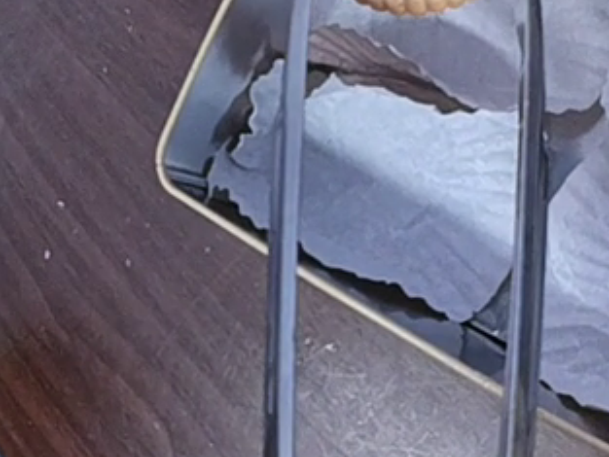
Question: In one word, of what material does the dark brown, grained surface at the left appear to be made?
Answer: Wood

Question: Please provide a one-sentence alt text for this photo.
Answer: Two gripper fingers extend over an open container holding ruffled paper liners.

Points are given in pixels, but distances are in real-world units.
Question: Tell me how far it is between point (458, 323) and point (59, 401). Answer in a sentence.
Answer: In the real scene, point (458, 323) and point (59, 401) are separated by 0.18m, point to point.

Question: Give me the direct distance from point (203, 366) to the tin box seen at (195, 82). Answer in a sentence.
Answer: The real-world distance between point (203, 366) and the tin box seen at (195, 82) is approximately 0.10m.

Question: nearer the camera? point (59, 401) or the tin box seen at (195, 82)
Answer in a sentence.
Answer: Of the two, point (59, 401) and the tin box seen at (195, 82), the one nearest the camera is the tin box seen at (195, 82).

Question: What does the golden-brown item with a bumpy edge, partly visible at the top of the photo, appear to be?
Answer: A cookie or biscuit

